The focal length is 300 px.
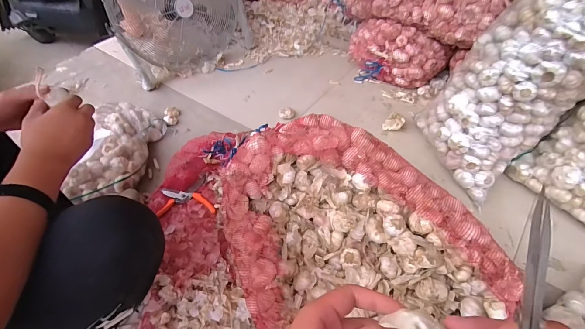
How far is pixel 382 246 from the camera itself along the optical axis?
2.112 ft

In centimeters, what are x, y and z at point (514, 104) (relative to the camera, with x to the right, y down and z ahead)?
(56.1, -15.2, 74.7)

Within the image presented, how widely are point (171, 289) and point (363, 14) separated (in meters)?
1.108

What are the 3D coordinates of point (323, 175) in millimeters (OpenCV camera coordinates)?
(74, 26, 700)

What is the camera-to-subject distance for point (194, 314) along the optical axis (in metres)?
0.660

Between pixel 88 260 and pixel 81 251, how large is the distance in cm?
1.5

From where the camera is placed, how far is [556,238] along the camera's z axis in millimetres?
787

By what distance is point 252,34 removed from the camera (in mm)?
1483

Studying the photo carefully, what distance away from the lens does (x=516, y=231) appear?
31.08 inches

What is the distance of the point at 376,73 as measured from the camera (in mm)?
1195

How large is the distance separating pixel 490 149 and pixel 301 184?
541 mm

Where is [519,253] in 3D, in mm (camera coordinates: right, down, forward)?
(583, 229, 759)

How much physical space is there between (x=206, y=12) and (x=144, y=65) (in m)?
0.369

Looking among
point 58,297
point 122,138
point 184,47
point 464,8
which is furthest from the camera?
point 184,47

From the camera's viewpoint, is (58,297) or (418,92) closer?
(58,297)

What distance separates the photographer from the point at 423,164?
3.178ft

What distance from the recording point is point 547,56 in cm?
66.4

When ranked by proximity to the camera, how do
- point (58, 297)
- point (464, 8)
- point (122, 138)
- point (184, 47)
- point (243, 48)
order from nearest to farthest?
point (58, 297) → point (464, 8) → point (122, 138) → point (184, 47) → point (243, 48)

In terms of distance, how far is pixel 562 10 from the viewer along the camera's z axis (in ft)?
2.086

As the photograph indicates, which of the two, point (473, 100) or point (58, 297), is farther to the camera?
point (473, 100)

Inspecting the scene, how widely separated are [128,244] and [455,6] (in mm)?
1086

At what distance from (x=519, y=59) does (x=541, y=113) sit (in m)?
0.144

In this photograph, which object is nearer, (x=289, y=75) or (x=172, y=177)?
(x=172, y=177)
